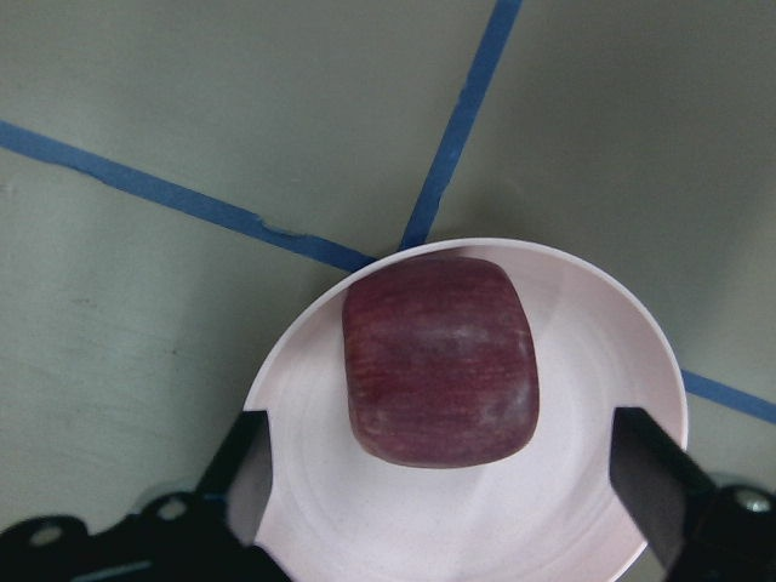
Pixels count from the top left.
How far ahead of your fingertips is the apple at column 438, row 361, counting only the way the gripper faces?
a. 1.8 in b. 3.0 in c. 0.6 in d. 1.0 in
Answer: c
